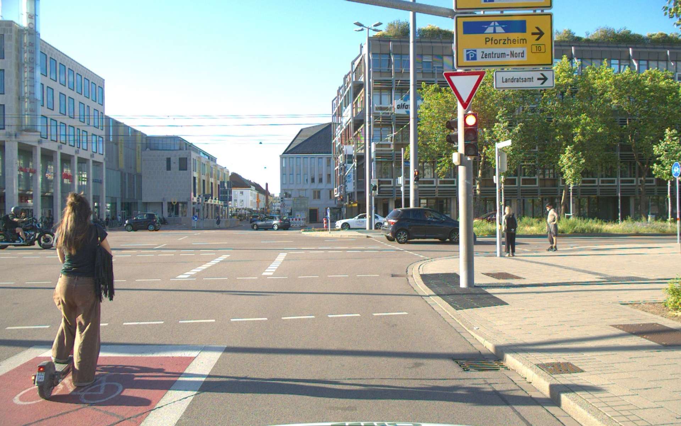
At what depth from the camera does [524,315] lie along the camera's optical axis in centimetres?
808

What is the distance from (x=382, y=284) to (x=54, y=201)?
68.9 metres

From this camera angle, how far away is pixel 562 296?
956cm

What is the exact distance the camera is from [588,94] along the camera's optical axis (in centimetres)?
5821

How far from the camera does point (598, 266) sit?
14.3 metres

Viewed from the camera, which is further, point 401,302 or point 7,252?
point 7,252

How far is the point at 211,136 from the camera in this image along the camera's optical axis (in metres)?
33.6

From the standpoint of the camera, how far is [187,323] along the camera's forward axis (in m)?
7.64

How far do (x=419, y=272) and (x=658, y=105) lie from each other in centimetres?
5362

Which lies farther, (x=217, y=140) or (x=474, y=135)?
(x=474, y=135)

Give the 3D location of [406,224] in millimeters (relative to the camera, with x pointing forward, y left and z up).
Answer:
(24906, -2635, -610)

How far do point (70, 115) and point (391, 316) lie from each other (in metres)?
76.0

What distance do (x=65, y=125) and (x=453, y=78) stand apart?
72.4 m

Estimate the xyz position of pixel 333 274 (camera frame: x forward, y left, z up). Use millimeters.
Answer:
(13400, 289, -1448)

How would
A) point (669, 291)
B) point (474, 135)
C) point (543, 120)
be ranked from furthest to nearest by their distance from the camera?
point (543, 120)
point (474, 135)
point (669, 291)

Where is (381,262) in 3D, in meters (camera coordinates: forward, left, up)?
(16.40, -1.02, -1.45)

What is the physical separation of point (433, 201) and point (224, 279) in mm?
64926

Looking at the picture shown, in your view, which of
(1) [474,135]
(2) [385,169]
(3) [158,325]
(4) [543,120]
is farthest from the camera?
(2) [385,169]

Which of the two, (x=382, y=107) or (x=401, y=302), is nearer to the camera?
(x=401, y=302)

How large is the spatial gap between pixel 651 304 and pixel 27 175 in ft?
245

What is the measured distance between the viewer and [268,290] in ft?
35.1

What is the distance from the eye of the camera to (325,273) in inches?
535

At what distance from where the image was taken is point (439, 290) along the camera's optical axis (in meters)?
10.8
